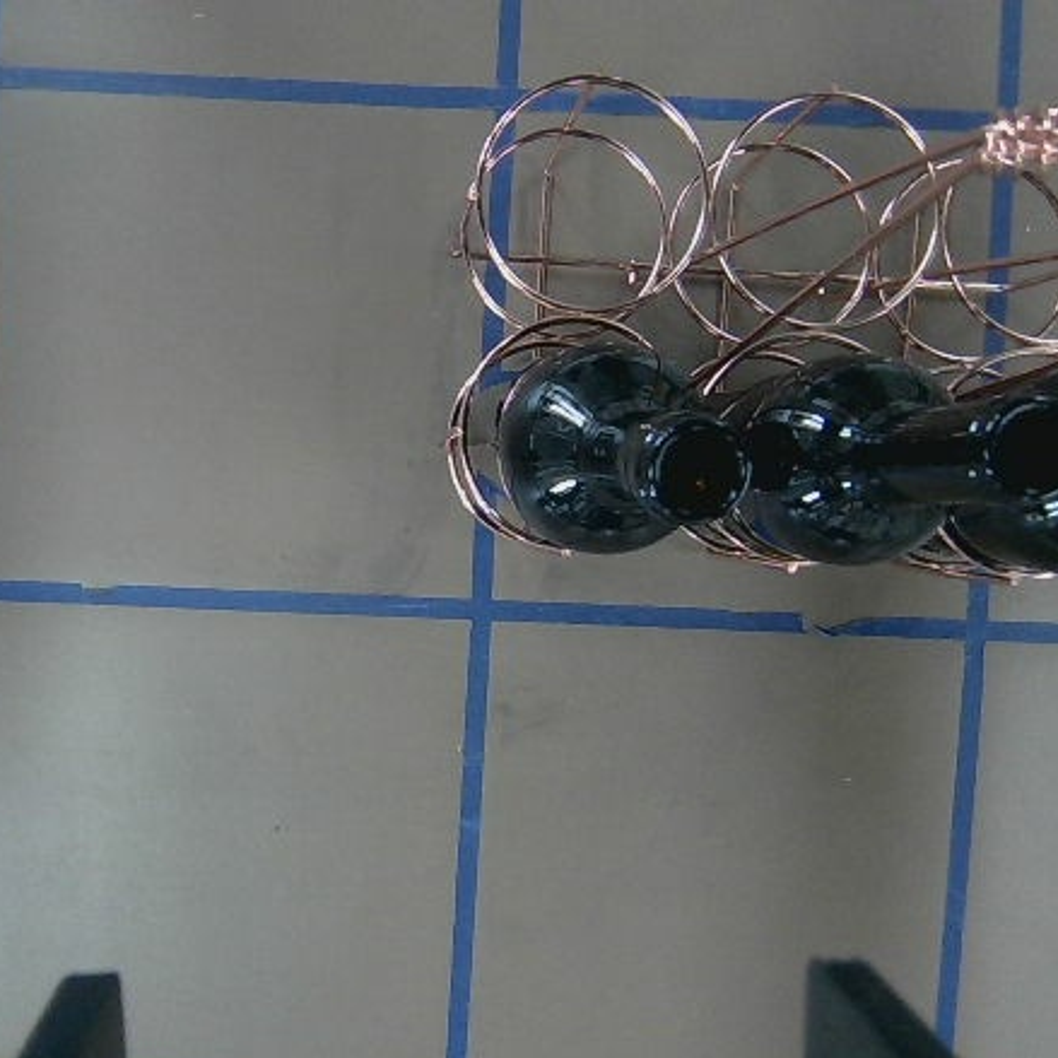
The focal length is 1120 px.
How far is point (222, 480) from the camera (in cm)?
52.9
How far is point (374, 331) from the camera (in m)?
0.525
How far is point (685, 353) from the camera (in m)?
0.527
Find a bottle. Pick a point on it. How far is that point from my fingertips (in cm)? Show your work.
Where the fingertips would meet: pixel (456, 982), depth ≈ 16.0 cm
Bottle: pixel (863, 451), depth ≈ 34.6 cm
Ahead = object depth - fingertip depth = 34.6 - 16.0 = 18.6 cm
Right of the fingertips ≈ 13.9 cm
Down from the fingertips ≈ -9.7 cm
Straight-line distance = sqrt(ahead^2 + right^2 + down^2) = sqrt(18.6^2 + 13.9^2 + (-9.7)^2) = 25.2 cm
